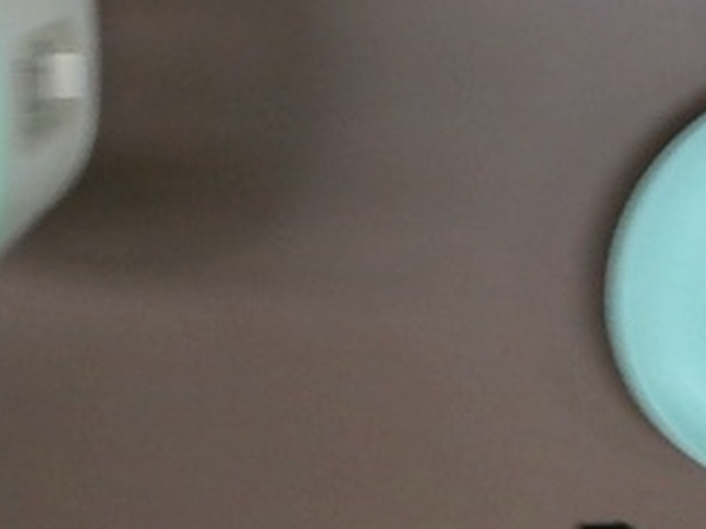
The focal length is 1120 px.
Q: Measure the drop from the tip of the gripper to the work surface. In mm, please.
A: The tool tip's height over the work surface is 348 mm.
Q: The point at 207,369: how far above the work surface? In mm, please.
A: The point at 207,369 is 0 mm above the work surface.
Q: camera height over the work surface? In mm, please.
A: The lens's height over the work surface is 485 mm.
